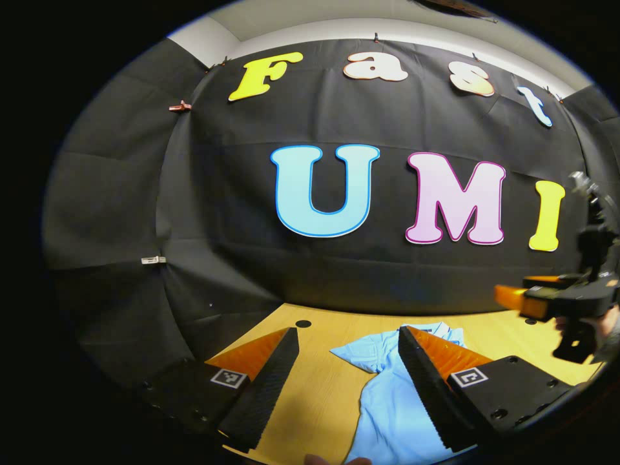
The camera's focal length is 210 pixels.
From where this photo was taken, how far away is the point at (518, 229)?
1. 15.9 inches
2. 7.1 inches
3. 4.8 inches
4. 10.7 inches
1
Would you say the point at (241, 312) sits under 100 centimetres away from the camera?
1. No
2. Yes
2
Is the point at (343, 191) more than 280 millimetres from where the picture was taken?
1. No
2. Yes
2
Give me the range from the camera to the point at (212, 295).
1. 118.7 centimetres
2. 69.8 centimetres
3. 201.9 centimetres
2
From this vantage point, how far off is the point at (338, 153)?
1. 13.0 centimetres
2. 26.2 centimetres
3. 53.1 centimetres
3
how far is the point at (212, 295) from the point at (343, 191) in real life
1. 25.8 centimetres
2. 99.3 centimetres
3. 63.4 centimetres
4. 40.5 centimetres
3
